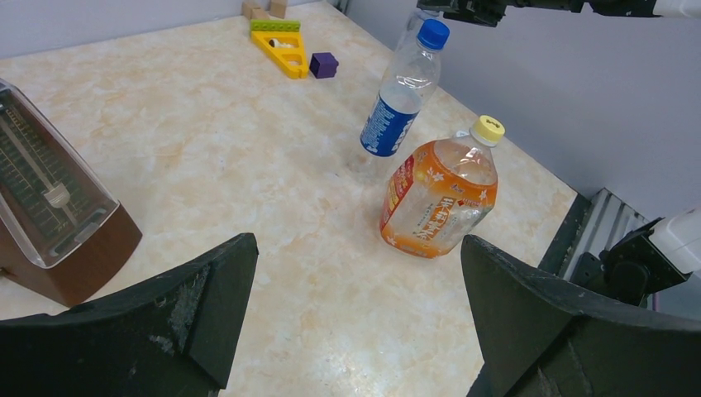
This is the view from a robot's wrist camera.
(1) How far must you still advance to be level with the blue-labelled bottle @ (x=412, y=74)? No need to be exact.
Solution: 28 cm.
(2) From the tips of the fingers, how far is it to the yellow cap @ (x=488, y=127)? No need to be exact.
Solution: 25 cm.
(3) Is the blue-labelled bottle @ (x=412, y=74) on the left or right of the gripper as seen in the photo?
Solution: Right.
